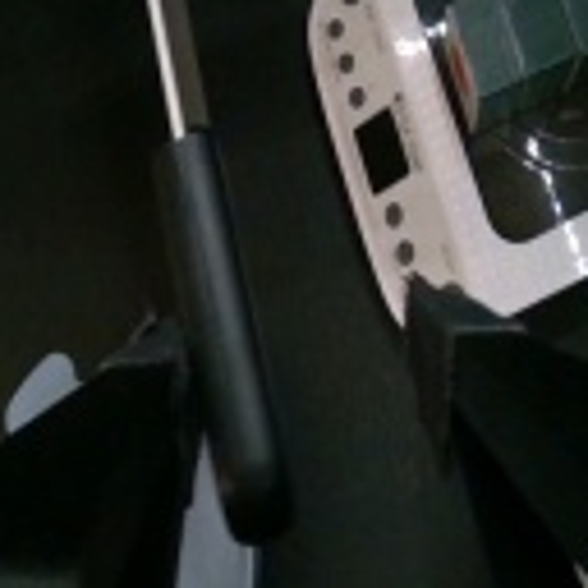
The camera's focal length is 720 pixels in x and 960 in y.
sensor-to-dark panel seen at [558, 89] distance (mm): 320
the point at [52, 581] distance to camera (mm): 72
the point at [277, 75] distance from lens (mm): 389
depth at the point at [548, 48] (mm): 299
